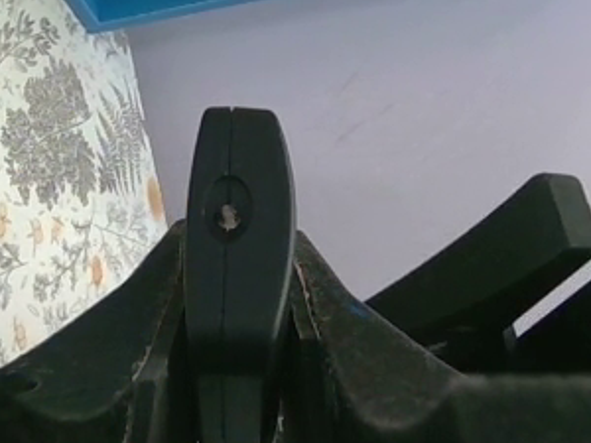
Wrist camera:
I'd like to know the distance between the surface at (x=83, y=213) and the surface at (x=83, y=375).

484 mm

Which is at a greater distance from the camera, the surface at (x=83, y=213) or the surface at (x=83, y=375)?

the surface at (x=83, y=213)

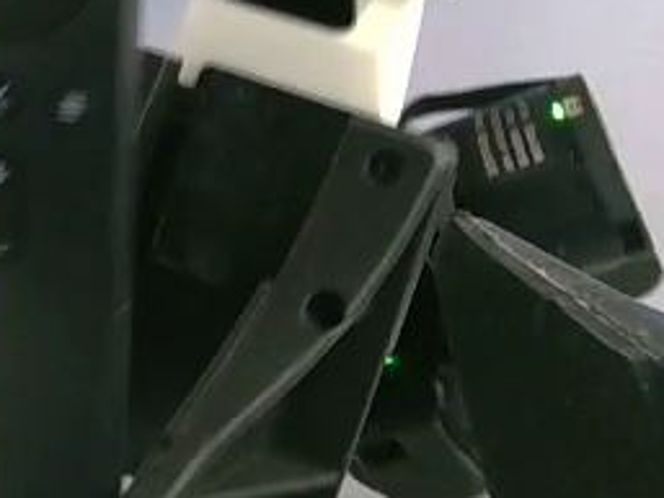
I'd like to know the distance between the surface at (x=580, y=434) and the surface at (x=16, y=181).

91 mm

Which is at a greater distance from the camera, the surface at (x=567, y=380) or the surface at (x=494, y=285)?

the surface at (x=494, y=285)

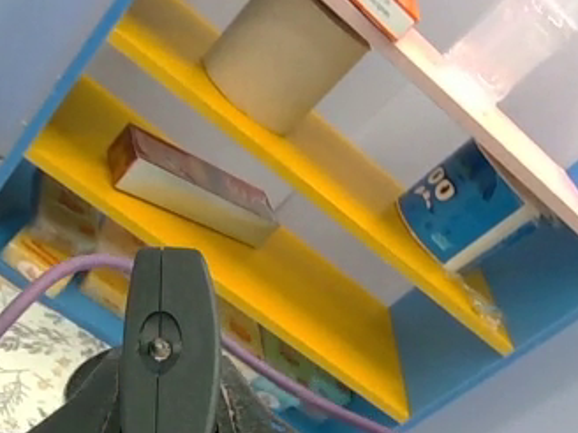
I'd like to know the distance between the surface at (x=168, y=148) and the surface at (x=80, y=220).

122 mm

Which is at a greater distance from the camera, the surface at (x=296, y=423) or the surface at (x=168, y=148)?

the surface at (x=296, y=423)

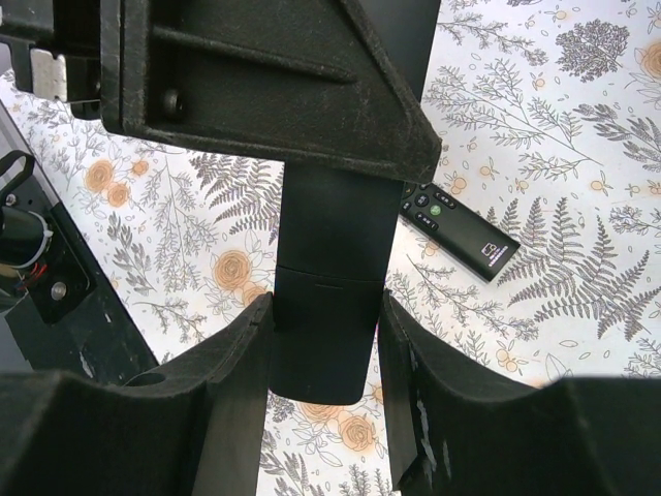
I'd like to know the distance between the surface at (x=447, y=31) and the surface at (x=474, y=271).

241 mm

Which is at a greater distance from the camera, the surface at (x=157, y=103) or the surface at (x=447, y=31)?

the surface at (x=447, y=31)

